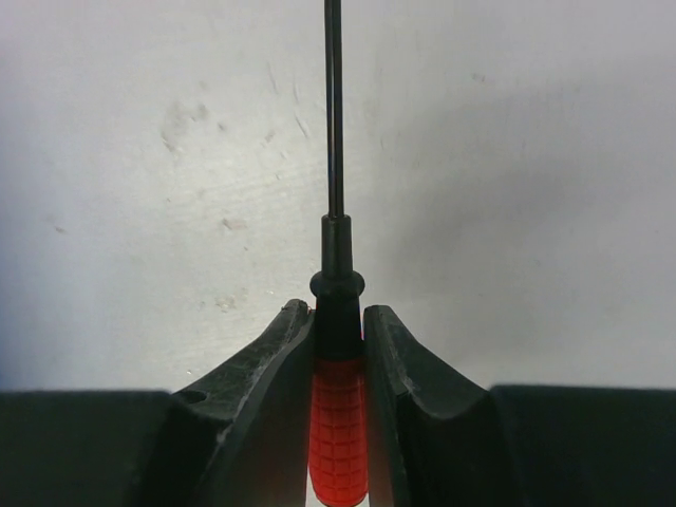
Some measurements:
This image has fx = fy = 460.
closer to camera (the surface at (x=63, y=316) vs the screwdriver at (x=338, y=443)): The screwdriver at (x=338, y=443)
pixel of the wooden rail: Wooden rail not found
